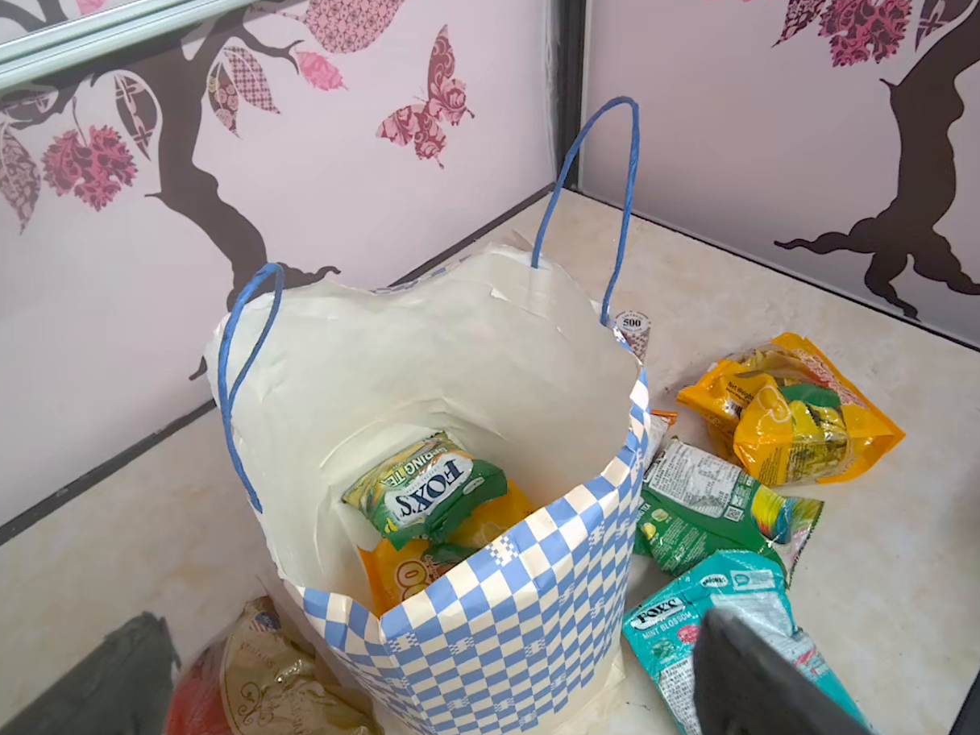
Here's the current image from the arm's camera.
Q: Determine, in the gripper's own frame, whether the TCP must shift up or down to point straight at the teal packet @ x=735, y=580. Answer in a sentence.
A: It's down.
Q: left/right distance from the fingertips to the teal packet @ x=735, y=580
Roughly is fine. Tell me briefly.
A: Should be 251 millimeters right.
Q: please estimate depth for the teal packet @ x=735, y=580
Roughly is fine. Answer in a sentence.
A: I'd say 433 millimeters.
